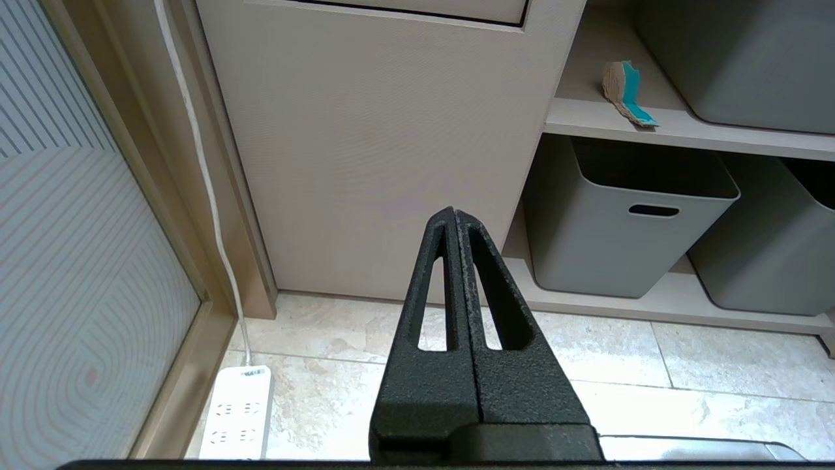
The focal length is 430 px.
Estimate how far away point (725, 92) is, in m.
0.545
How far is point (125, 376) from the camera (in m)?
0.541
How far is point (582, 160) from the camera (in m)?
0.911
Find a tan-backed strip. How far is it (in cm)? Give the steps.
Pixel: (628, 91)
Edges: (613, 61), (636, 125)
Apparent span = sqrt((636 - 613)^2 + (125 - 61)^2) = 68 px
Physical span: about 9.7 cm
Depth = focal length * physical span / apparent span = 430 * 9.7 / 68 = 61.3 cm
